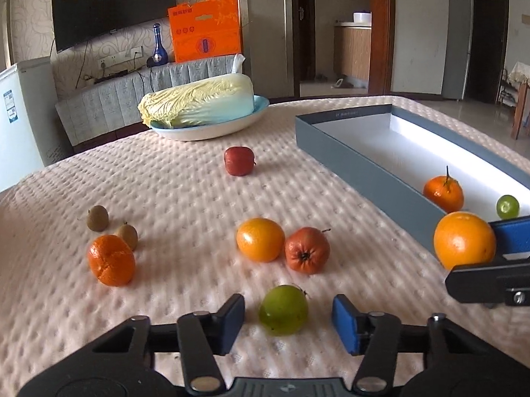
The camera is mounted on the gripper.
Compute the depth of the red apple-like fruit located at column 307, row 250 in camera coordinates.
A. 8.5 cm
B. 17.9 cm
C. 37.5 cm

B. 17.9 cm

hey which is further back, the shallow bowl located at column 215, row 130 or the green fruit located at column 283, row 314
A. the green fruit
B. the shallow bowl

B. the shallow bowl

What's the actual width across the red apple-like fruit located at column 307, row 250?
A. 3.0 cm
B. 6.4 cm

A. 3.0 cm

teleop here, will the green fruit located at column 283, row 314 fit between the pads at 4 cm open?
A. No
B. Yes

B. Yes

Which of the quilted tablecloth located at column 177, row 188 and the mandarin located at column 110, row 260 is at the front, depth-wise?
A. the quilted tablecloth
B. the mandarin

B. the mandarin

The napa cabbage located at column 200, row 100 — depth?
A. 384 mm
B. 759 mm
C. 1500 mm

A. 384 mm

